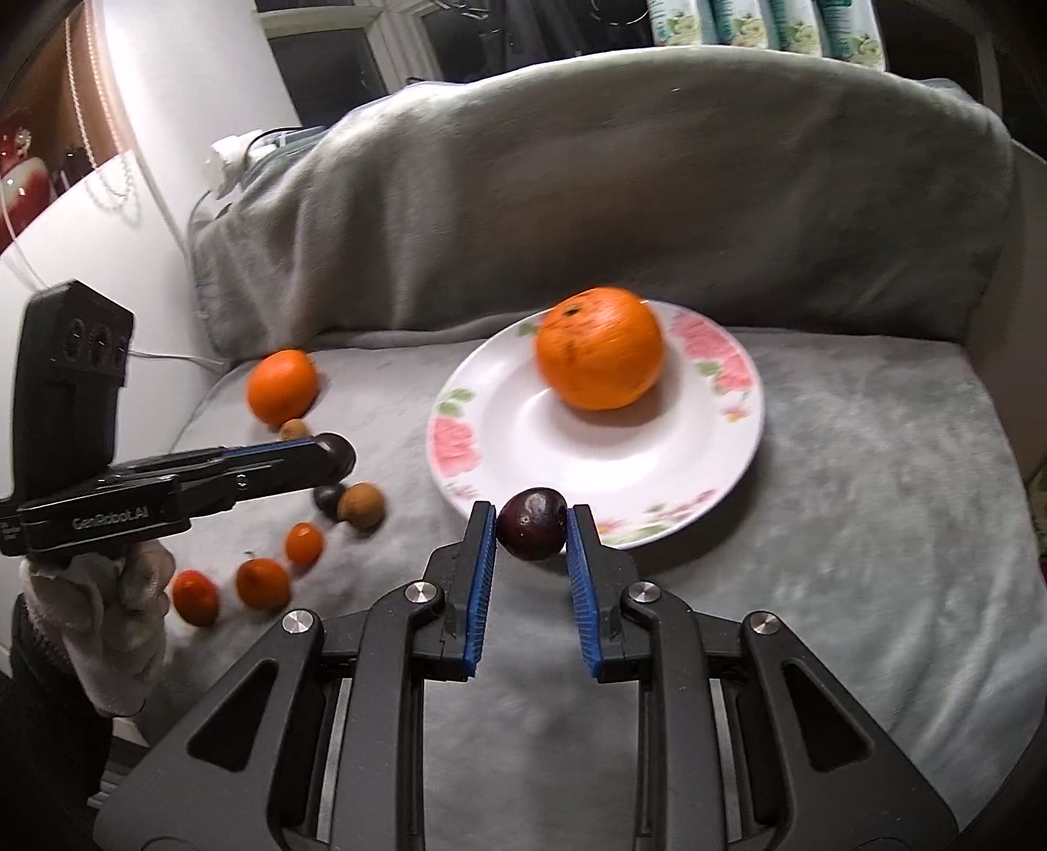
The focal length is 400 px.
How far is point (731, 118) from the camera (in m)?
0.158
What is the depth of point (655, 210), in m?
0.219
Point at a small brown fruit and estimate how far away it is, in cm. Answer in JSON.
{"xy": [361, 506], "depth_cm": 21.2}
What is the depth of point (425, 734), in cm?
13.0
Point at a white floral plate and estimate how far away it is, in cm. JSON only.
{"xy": [652, 465], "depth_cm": 19.6}
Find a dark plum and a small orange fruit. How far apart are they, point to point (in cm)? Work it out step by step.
Dark plum: at (532, 521), depth: about 11.4 cm
Small orange fruit: at (597, 344), depth: about 19.4 cm
Offset across the image: about 7.3 cm
Depth offset = 19.4 - 11.4 = 8.0 cm
Total distance = sqrt(offset across the image^2 + depth offset^2) = sqrt(7.3^2 + 8.0^2) = 10.8 cm
